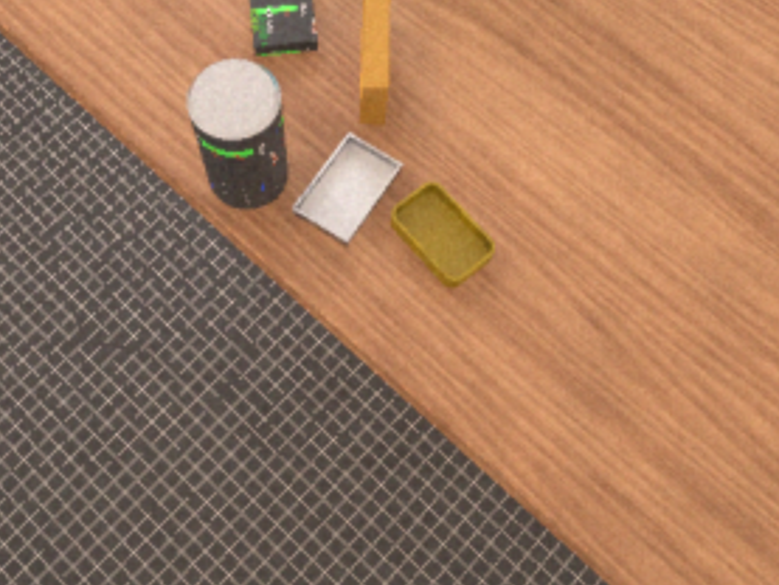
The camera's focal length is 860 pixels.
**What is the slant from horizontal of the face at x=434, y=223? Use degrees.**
1

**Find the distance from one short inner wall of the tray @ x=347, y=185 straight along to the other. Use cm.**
8

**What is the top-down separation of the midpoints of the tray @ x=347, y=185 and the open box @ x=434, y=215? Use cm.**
9

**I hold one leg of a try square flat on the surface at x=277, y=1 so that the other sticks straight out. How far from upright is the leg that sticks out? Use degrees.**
0

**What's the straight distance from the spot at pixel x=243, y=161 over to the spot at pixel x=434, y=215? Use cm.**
17

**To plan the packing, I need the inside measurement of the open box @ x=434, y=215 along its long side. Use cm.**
7

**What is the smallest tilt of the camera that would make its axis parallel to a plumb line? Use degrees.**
20

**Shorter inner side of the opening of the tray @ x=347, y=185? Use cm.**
5

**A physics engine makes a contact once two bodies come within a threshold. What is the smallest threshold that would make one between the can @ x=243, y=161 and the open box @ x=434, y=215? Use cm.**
9

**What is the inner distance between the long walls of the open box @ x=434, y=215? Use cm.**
4

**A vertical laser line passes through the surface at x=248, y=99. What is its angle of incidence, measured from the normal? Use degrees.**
0

